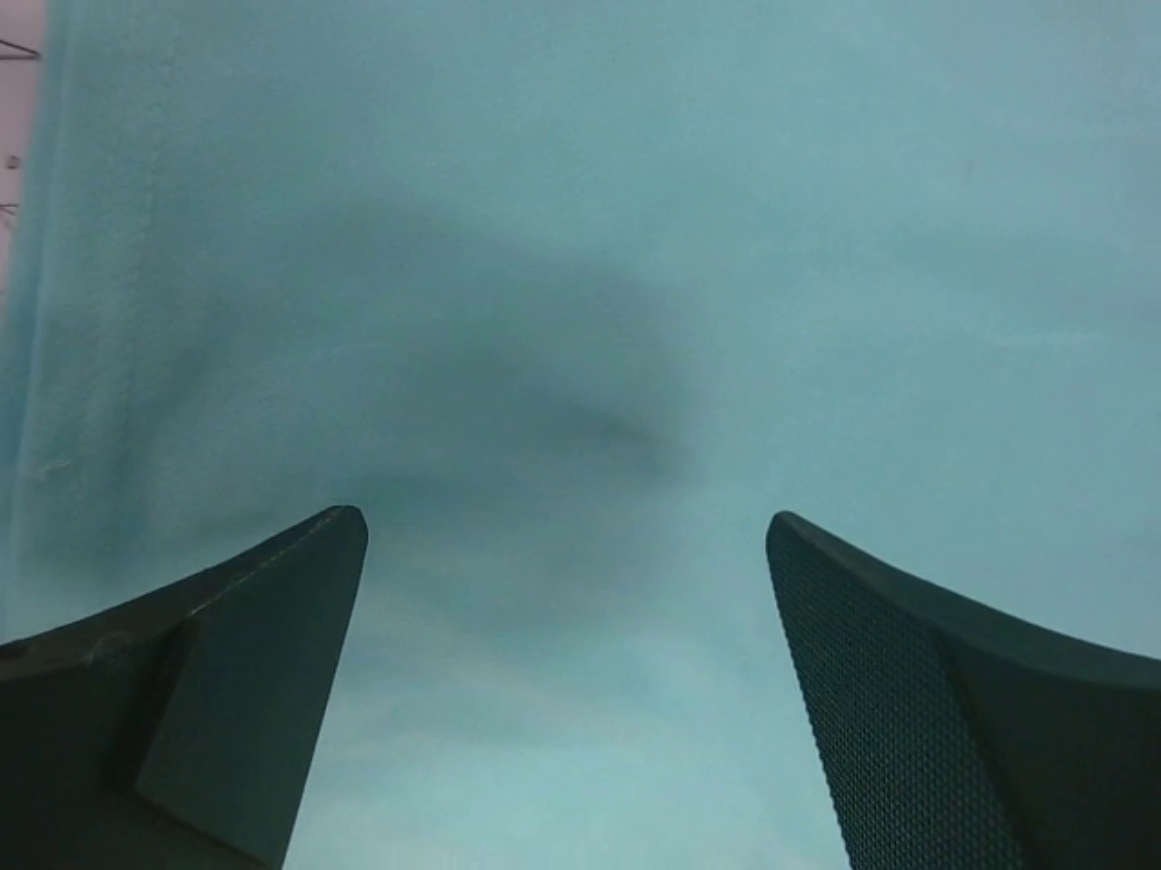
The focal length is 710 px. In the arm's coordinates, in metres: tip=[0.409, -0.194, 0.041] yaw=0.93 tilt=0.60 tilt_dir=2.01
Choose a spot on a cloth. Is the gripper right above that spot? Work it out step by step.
Cloth: at (577, 289)
Going straight down, the gripper lands at: (530, 483)
Offset right in the image ≈ 0.011 m
Offset up in the image ≈ 0.046 m
Image right, in the arm's axes = (cos(yaw), sin(yaw)) = (cos(0.93), sin(0.93)) = (0.598, 0.802)
Image up, in the arm's axes = (-sin(yaw), cos(yaw)) = (-0.802, 0.598)
Move = offset right · image right + offset up · image up = 0.011 · (0.598, 0.802) + 0.046 · (-0.802, 0.598) = (-0.030, 0.036) m
New position = tip + move = (0.409, -0.194) + (-0.030, 0.036) = (0.379, -0.158) m
Distance to move = √((-0.030)² + 0.036²) = 0.047 m
Lined up (within 0.02 m)? 0.047 ≥ 0.02, so no
